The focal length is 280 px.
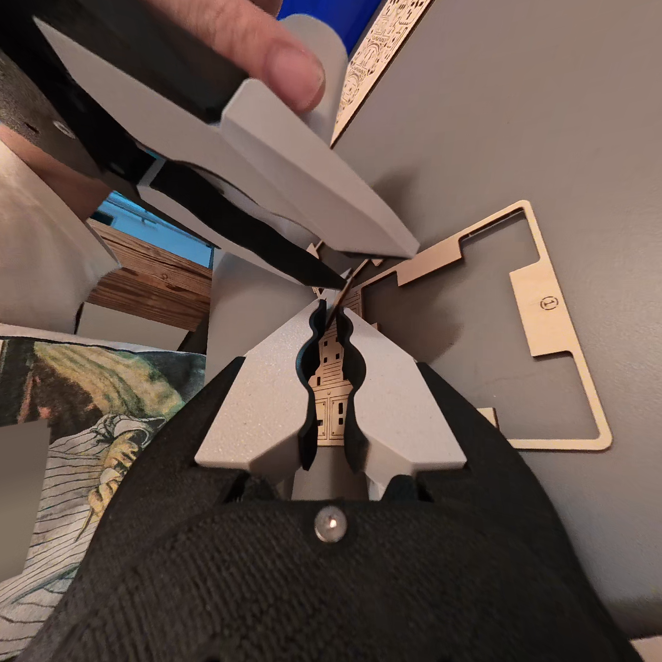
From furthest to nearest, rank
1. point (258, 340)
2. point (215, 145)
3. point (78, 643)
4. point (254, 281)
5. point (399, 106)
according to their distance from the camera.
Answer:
point (254, 281) → point (258, 340) → point (399, 106) → point (215, 145) → point (78, 643)

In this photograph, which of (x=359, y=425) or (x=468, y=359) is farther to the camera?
(x=468, y=359)

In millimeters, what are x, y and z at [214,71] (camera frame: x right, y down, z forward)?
(-26, -57, 61)

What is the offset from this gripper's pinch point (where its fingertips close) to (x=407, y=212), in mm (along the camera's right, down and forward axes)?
(45, -55, 11)

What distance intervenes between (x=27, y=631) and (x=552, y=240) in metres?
0.372

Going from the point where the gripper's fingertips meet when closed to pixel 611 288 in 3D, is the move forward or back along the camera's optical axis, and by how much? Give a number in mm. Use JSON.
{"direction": "back", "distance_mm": 67}

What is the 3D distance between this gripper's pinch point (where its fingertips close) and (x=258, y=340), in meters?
0.134

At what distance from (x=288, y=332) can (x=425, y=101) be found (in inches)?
7.24

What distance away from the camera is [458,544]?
0.155 feet

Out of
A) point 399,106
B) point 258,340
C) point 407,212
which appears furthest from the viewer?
point 258,340

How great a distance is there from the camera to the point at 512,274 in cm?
10.8

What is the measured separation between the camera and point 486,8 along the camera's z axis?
0.164 metres

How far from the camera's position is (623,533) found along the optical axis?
0.070 metres

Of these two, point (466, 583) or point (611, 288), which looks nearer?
point (466, 583)

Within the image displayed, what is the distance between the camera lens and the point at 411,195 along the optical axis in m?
0.166

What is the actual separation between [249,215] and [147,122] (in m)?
0.059

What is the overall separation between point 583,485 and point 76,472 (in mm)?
345

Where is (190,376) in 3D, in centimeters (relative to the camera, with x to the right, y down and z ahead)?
(-18.7, 6.1, 36.9)

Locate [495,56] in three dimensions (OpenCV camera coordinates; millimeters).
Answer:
(88, -147, 148)

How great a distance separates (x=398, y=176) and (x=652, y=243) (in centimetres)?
13.3

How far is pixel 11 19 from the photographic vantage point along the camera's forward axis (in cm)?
6.0

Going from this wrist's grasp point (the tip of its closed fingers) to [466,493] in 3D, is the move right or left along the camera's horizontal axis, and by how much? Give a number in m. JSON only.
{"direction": "right", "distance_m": 0.028}

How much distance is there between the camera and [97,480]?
0.815 ft

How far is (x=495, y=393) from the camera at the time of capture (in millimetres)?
101

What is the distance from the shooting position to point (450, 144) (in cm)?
15.4

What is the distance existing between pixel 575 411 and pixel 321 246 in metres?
0.190

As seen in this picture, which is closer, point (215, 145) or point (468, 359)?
point (215, 145)
